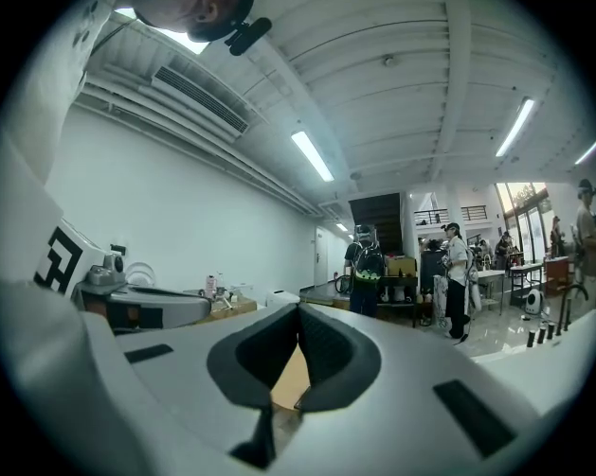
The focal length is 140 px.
camera-to-point at (385,163) distance: 6 ft
camera-to-point at (316,211) distance: 13 ft
the point at (336,254) distance from viewpoint: 21 ft
true distance the point at (230,162) to the point at (319,109): 5 ft
the point at (352,203) distance to camera: 12 ft
nearer item, the point at (319,109) vs the point at (372,143): the point at (319,109)
est. distance the point at (372,143) to the point at (336,254): 17 ft
the point at (230,162) camera range: 6 ft
